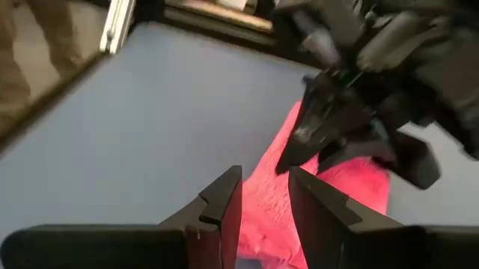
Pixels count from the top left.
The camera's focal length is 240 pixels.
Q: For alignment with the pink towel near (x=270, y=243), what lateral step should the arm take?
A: Best guess: 0.8 cm to the right.
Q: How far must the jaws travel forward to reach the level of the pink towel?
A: 2.6 cm forward.
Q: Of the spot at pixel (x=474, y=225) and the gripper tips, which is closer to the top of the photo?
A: The gripper tips are nearer the top of the photo than the spot at pixel (x=474, y=225).
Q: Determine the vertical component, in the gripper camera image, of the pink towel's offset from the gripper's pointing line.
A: Just 6.5 cm down.
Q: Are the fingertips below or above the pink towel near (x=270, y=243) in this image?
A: In the image, the fingertips are above the pink towel near (x=270, y=243).
